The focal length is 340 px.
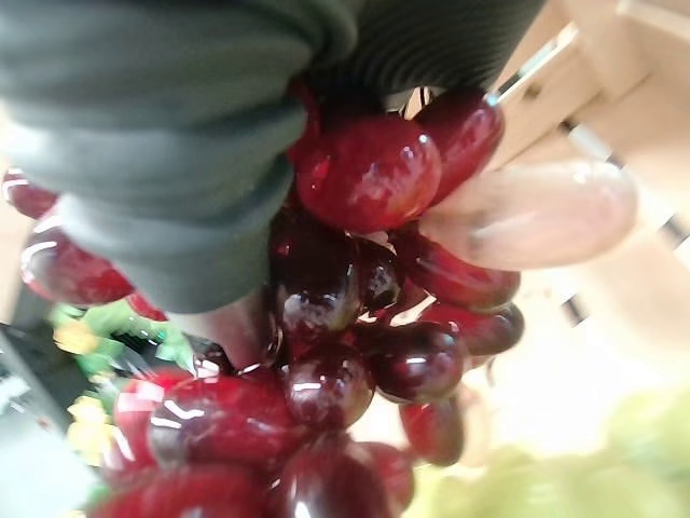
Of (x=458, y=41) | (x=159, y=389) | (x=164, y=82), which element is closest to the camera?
(x=164, y=82)

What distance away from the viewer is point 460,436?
0.388 ft

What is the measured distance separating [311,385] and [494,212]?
2.14 inches

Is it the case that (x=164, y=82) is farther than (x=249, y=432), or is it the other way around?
(x=249, y=432)

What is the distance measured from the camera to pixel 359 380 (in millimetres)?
78

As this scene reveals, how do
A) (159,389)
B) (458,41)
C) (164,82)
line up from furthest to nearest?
1. (159,389)
2. (458,41)
3. (164,82)

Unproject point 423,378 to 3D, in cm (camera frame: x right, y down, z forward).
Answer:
(2.3, 2.5, 8.3)

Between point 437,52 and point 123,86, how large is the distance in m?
0.06

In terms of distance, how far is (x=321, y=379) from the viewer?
0.07 metres

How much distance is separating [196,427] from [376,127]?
7.4cm

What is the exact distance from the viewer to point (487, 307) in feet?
0.30

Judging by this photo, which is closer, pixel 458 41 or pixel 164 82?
pixel 164 82

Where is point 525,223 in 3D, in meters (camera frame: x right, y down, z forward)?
(0.039, -0.010, 0.069)

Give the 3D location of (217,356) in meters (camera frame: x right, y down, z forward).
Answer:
(-0.027, 0.020, 0.082)

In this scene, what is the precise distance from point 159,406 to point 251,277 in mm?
42

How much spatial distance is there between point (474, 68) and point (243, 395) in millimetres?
87

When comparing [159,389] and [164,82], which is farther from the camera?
[159,389]

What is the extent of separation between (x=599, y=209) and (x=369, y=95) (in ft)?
0.17

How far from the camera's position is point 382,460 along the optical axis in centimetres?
9.9

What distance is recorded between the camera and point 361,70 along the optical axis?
0.07 meters

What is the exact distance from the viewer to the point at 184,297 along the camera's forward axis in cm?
6.5

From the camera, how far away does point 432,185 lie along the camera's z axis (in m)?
0.07

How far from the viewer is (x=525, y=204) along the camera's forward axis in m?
0.07
